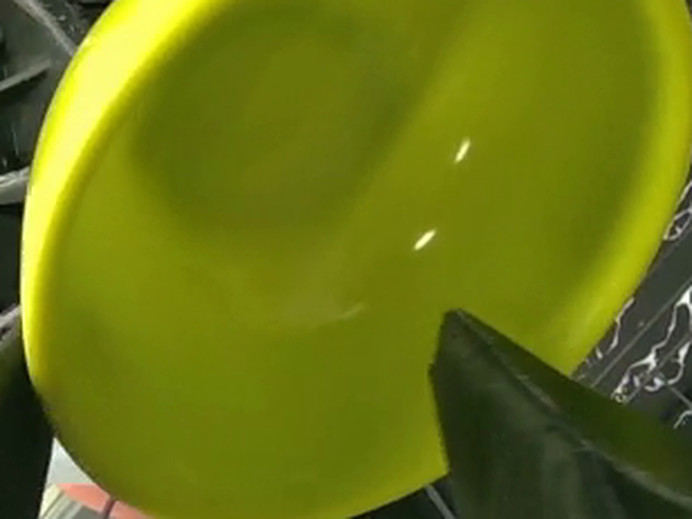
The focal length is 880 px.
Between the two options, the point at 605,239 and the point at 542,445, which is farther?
the point at 605,239

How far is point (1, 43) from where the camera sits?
0.696 ft

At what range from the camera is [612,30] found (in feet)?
0.46

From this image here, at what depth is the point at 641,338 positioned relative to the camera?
585 millimetres

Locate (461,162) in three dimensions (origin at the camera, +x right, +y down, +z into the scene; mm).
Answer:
(21, -18, 168)

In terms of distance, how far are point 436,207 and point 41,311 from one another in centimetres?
8.4

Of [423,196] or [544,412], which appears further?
[423,196]

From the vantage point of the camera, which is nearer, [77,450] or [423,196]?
[77,450]

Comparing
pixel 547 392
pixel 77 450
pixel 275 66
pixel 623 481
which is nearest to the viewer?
pixel 623 481

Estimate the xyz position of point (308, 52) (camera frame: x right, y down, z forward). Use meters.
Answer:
(-0.006, -0.036, 0.151)

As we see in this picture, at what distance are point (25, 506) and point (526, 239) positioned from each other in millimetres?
100

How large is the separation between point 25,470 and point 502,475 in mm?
64

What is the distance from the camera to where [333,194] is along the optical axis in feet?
0.56

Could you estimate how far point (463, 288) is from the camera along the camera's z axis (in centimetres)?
17.3

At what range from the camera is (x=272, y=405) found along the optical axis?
6.42 inches

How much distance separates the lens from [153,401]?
0.14 m

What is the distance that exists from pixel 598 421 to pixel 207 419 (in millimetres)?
77

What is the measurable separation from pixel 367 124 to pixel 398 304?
0.04 meters

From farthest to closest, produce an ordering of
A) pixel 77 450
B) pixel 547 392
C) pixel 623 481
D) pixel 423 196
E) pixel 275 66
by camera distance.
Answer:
pixel 423 196, pixel 275 66, pixel 77 450, pixel 547 392, pixel 623 481

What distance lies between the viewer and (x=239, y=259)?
6.47 inches

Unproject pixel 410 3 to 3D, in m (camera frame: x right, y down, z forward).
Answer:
(0.011, -0.043, 0.146)

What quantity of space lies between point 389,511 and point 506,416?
562mm

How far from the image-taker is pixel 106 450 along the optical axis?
13.2cm
